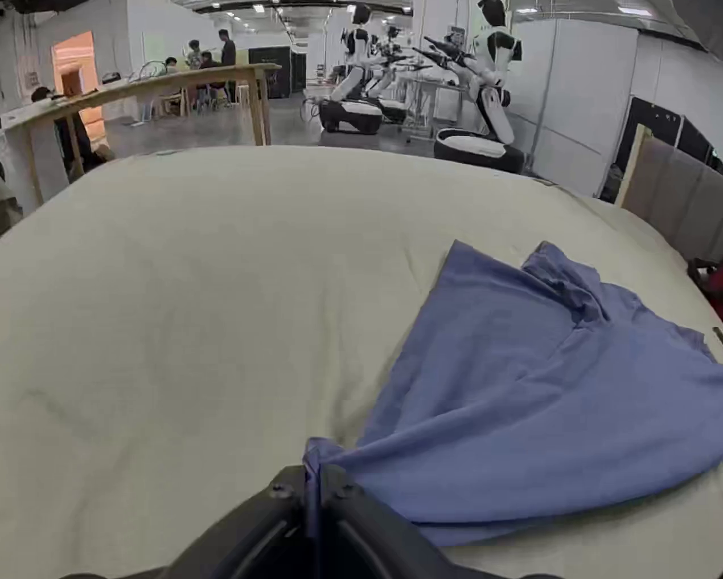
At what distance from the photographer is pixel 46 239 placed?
1.341 feet

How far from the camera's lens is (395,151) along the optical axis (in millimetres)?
3051

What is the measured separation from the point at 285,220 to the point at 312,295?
19.2 centimetres

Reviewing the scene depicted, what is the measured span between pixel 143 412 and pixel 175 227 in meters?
0.337

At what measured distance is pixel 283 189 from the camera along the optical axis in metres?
0.596

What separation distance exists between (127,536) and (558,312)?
1.429ft

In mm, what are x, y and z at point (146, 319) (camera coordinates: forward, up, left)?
(278, -26, 216)

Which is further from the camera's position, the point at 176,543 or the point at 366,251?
the point at 366,251

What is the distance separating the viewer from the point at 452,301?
342mm

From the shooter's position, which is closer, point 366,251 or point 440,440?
point 440,440

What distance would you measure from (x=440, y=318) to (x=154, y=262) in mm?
353

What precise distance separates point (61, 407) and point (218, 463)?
15.9 cm

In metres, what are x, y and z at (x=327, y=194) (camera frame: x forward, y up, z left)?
(0.592, 0.180, 0.061)

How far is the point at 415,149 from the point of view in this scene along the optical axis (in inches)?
126.66

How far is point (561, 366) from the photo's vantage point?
243 millimetres

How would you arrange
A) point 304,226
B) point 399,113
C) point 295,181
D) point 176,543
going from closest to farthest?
point 176,543 → point 304,226 → point 295,181 → point 399,113

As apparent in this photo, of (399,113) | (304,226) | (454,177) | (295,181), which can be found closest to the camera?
(304,226)

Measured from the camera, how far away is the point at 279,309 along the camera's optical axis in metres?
0.314

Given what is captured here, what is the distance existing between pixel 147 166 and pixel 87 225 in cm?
38.7

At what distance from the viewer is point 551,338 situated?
0.928 ft

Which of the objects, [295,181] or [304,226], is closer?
[304,226]

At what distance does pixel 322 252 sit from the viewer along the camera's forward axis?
412mm

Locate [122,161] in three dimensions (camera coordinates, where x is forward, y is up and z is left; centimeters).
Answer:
(82.4, 45.5, 76.1)
